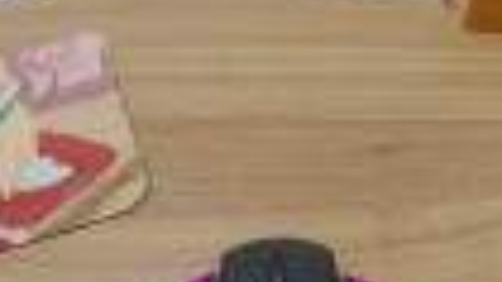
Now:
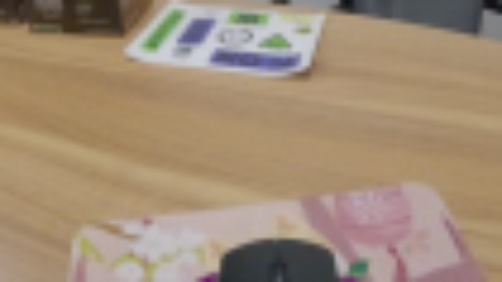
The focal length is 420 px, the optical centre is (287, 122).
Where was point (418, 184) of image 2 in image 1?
[93, 32]
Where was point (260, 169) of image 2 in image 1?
out of view
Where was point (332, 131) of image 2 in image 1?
[47, 15]
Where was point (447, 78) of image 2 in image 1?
out of view
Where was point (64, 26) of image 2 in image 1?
out of view
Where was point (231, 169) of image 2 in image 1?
out of view
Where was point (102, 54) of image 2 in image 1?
out of view
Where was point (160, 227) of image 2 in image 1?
out of view
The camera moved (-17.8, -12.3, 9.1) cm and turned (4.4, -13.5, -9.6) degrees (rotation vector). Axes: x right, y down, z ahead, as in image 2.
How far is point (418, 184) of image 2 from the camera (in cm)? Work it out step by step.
Match in image 1: (93, 32)
Lens distortion: too large to triangulate
Depth by eye ≈ 30.3 cm
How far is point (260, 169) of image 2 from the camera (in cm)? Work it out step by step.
Match in image 1: out of view, so can't triangulate
Depth by eye ≈ 31.5 cm
